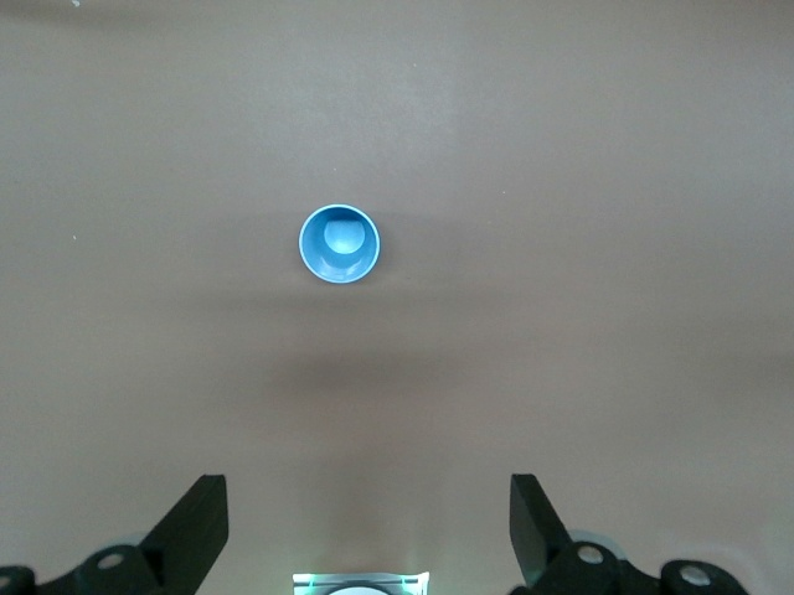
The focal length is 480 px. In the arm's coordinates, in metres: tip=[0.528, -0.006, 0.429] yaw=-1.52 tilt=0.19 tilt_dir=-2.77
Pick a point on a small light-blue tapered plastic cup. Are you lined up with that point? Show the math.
Small light-blue tapered plastic cup: pixel (340, 241)
Spot straight below the gripper: (369, 273)
Gap right in the image ≈ -0.033 m
Gap up in the image ≈ 0.026 m
Image right, in the arm's axes = (cos(yaw), sin(yaw)) = (cos(-1.52), sin(-1.52)) = (0.051, -0.999)
Image up, in the arm's axes = (-sin(yaw), cos(yaw)) = (0.999, 0.051)
Move = gap right × image right + gap up × image up = -0.033 × (0.051, -0.999) + 0.026 × (0.999, 0.051) = (0.024, 0.034) m
Goal = tip + move = (0.528, -0.006) + (0.024, 0.034) = (0.552, 0.028) m
Distance to move = √(0.024² + 0.034²) = 0.042 m
Lined up (within 0.02 m)? 0.042 ≥ 0.02, so no
